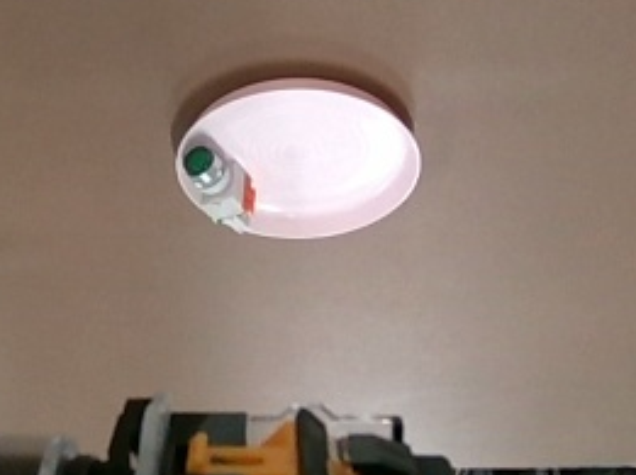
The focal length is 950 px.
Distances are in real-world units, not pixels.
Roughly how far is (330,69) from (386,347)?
1.369 ft

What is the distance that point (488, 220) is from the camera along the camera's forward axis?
2.629 ft

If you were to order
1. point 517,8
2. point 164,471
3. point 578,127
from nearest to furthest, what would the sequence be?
point 164,471 < point 517,8 < point 578,127

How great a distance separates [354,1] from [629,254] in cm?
39.6

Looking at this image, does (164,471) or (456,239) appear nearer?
(164,471)

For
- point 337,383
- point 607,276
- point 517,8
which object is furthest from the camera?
point 337,383

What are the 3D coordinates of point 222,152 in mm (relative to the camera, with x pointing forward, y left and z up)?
(706, 72, 65)

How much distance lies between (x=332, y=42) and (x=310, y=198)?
0.546 feet

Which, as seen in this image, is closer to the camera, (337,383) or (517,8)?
(517,8)

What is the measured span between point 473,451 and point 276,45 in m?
0.76

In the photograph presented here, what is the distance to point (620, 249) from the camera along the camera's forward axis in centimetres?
84.3

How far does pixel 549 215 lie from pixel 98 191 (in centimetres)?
37.1

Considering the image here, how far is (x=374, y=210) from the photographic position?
0.75 m

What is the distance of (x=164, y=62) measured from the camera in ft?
2.07

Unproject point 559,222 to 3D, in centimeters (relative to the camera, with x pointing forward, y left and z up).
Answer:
(80.8, -20.1, 1.3)

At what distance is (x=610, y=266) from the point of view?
866 mm

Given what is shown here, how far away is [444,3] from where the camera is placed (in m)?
0.60

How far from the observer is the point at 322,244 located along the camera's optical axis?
2.703 ft

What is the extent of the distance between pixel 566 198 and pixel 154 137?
1.097ft

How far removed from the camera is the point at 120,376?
1.03 m

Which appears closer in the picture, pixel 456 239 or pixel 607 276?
pixel 456 239

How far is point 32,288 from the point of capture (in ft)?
2.87

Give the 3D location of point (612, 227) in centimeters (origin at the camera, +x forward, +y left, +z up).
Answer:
(81.3, -24.7, 0.9)
